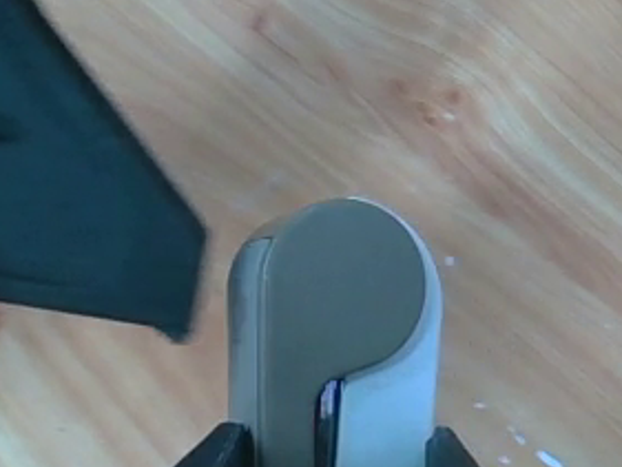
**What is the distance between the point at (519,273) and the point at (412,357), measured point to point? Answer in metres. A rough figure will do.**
About 0.17m

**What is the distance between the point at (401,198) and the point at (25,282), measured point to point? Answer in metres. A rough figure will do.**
About 0.19m

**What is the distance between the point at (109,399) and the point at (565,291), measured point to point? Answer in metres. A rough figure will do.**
About 0.15m

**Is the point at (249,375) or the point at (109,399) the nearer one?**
The point at (249,375)

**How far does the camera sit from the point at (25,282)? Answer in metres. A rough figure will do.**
About 0.14m

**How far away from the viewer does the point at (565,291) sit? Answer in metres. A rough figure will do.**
About 0.29m

